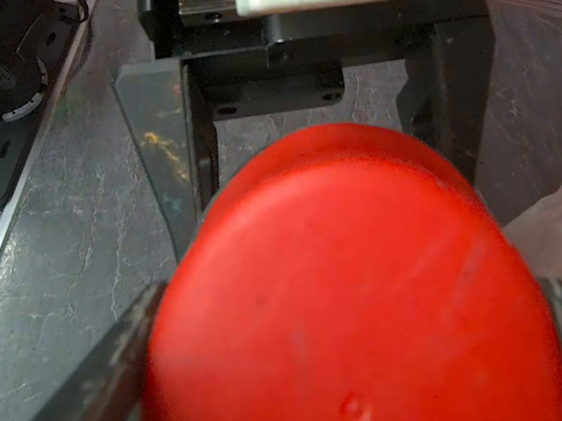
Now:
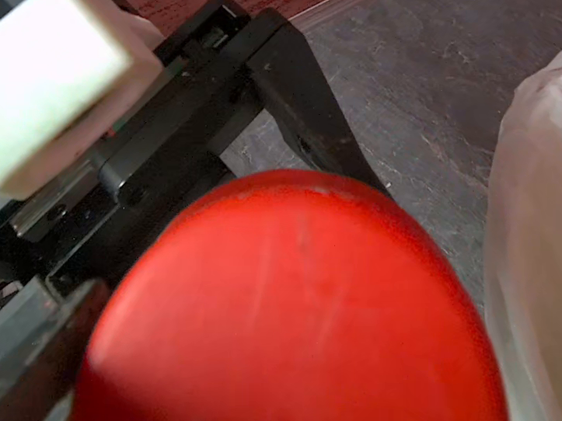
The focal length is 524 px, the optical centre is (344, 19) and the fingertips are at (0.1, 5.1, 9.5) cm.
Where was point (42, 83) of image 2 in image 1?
out of view
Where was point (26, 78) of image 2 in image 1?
out of view
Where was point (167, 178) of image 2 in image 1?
[303, 57]
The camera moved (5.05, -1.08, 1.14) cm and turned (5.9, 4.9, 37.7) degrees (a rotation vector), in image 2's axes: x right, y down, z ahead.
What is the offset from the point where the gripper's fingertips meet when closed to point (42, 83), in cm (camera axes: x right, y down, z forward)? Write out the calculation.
In image 1: out of view, so can't triangulate
Estimated depth ≈ 11.2 cm
Right of the camera = (x - centre x) · depth / focal length = (42 - 344) · 11.2 / 524 = -6.5 cm
Down from the camera = (y - centre y) · depth / focal length = (83 - 19) · 11.2 / 524 = 1.4 cm
Offset = (right, down, depth) - fingertips = (-6.5, 1.4, 11.2) - (0.1, 5.1, 9.5) = (-6.6, -3.7, 1.7) cm
Is that point where the fingertips would close? no
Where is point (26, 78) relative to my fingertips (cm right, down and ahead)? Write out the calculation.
In image 1: out of view, so can't triangulate
Estimated depth ≈ 11.2 cm
Right of the camera = (x - centre x) · depth / focal length = (26 - 344) · 11.2 / 524 = -6.8 cm
Down from the camera = (y - centre y) · depth / focal length = (78 - 19) · 11.2 / 524 = 1.3 cm
Offset = (right, down, depth) - fingertips = (-6.8, 1.3, 11.2) - (0.1, 5.1, 9.5) = (-6.9, -3.8, 1.7) cm
Is that point where the fingertips would close? no
